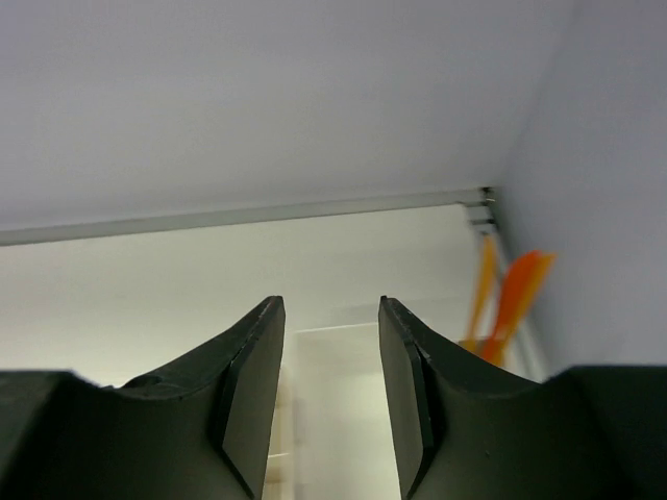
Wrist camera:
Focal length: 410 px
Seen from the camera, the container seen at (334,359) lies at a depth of 400 mm.
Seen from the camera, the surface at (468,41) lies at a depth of 383 mm.
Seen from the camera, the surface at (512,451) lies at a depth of 44 mm.
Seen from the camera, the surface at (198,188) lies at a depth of 522 mm.
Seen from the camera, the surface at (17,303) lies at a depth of 488 mm.
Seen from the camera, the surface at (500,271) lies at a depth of 506 mm.
